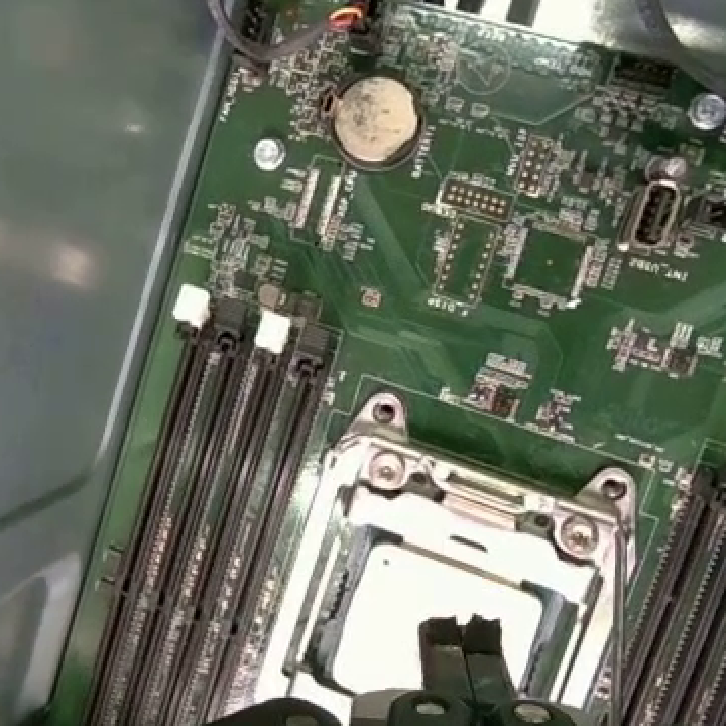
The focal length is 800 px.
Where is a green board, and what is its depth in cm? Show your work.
Position in the image: (551, 353)
Edge pixels: (523, 476), (667, 69)
Size in pixels = sqrt((667 - 523)^2 + (476 - 69)^2) = 432 px
True size ≈ 9.7 cm
Depth = focal length * true size / size in pixels = 800 * 9.7 / 432 = 18.0 cm
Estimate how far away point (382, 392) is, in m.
0.20
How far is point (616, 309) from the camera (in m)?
0.18
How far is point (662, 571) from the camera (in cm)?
18.3
